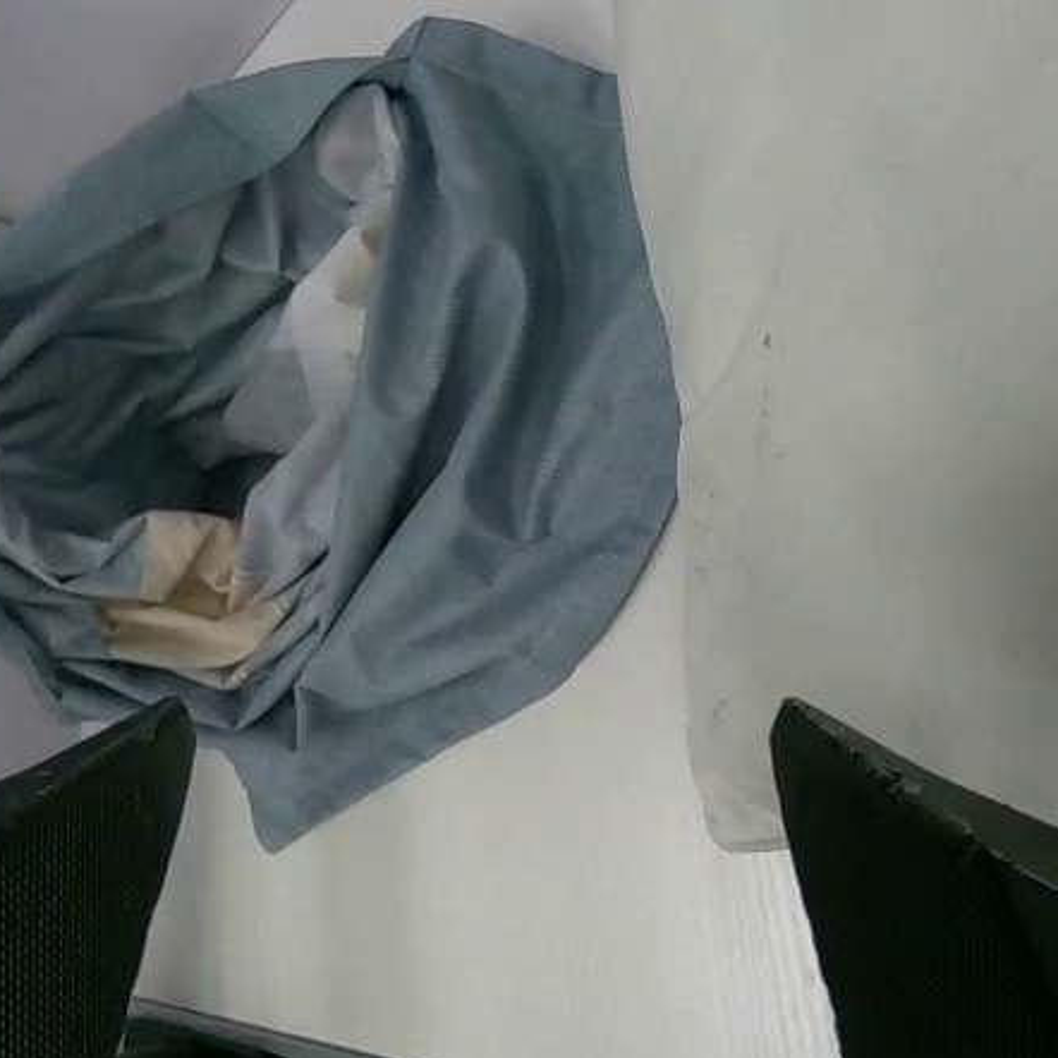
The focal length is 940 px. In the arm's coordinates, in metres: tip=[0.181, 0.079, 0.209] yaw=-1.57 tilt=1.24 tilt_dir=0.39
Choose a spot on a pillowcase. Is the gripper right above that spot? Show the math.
Pillowcase: pixel (455, 360)
Where the gripper would land: (974, 736)
Gap right in the image ≈ -0.181 m
Gap up in the image ≈ 0.164 m
Image right, in the arm's axes = (cos(yaw), sin(yaw)) = (cos(-1.57), sin(-1.57)) = (0.001, -1.000)
Image up, in the arm's axes = (-sin(yaw), cos(yaw)) = (1.000, 0.001)
Move = gap right × image right + gap up × image up = -0.181 × (0.001, -1.000) + 0.164 × (1.000, 0.001) = (0.164, 0.181) m
New position = tip + move = (0.181, 0.079) + (0.164, 0.181) = (0.345, 0.260) m
Length of the move = √(0.164² + 0.181²) = 0.244 m
Lined up (within 0.02 m)? 0.244 ≥ 0.02, so no
